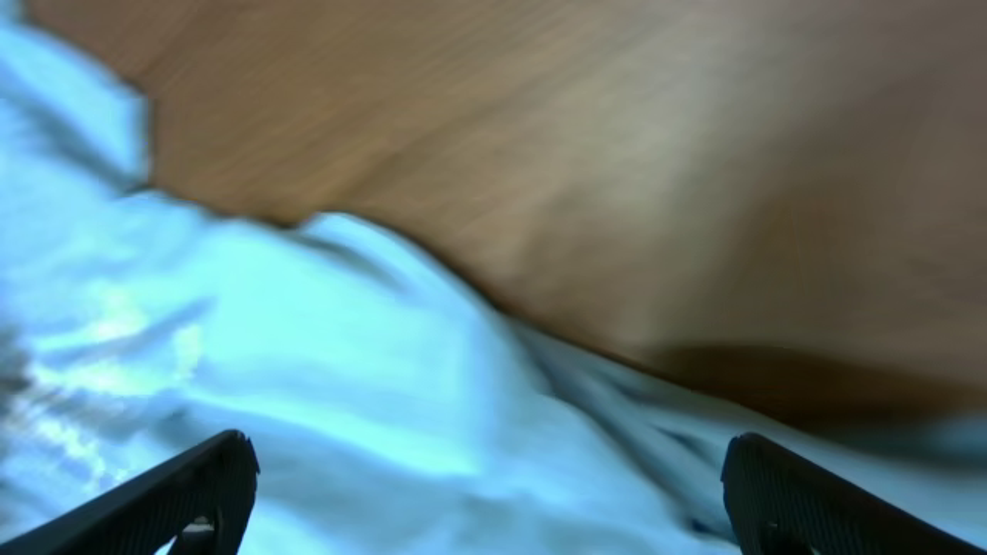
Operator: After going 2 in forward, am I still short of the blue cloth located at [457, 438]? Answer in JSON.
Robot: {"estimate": true}
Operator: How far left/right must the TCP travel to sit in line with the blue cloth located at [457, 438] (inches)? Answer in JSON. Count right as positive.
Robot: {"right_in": -0.6}
